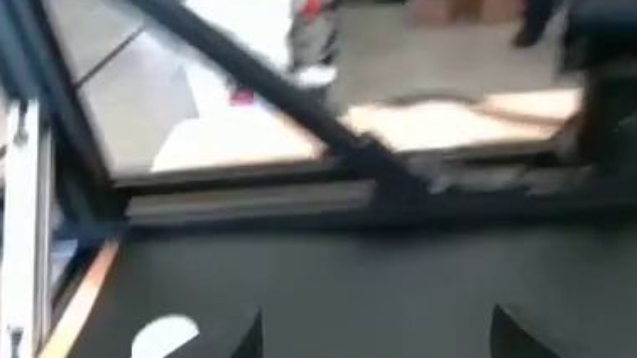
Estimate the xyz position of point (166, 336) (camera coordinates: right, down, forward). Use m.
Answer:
(-0.062, 0.065, 0.219)

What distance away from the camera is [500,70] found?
2.54m

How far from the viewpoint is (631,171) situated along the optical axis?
1.111ft

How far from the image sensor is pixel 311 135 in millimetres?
340

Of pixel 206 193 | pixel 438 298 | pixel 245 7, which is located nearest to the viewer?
pixel 438 298

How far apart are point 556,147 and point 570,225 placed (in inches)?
2.62

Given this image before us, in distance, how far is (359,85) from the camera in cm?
258.5

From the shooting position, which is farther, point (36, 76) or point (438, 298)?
point (36, 76)

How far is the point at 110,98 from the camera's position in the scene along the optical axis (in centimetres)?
258.4

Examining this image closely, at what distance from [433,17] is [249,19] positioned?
1483 mm

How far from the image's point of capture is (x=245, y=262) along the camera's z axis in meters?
0.35

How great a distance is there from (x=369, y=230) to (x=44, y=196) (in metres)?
0.20

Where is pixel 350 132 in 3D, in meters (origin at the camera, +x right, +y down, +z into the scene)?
(0.020, -0.028, 0.342)

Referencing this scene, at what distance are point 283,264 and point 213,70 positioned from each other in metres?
0.12

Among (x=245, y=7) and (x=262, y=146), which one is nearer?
(x=262, y=146)

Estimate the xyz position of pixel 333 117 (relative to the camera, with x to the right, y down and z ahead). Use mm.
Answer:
(9, -37, 340)

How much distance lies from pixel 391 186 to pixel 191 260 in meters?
0.14

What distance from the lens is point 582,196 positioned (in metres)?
0.35

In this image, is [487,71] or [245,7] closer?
[245,7]

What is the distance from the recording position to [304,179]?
39.9cm

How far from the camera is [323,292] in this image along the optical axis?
0.32 metres

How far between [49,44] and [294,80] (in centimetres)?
14.4

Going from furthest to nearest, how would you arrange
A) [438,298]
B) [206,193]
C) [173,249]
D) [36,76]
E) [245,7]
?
1. [245,7]
2. [206,193]
3. [173,249]
4. [36,76]
5. [438,298]
